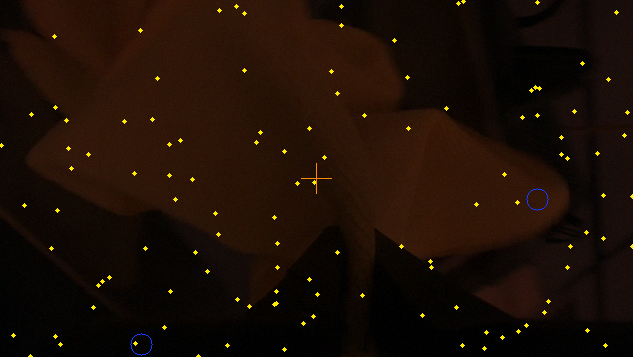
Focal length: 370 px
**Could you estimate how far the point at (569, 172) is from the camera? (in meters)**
Around 0.766 meters.

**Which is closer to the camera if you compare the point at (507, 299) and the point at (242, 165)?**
The point at (242, 165).

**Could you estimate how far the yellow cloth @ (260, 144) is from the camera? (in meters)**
Around 0.118 meters.

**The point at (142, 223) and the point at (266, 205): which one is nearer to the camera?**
The point at (266, 205).

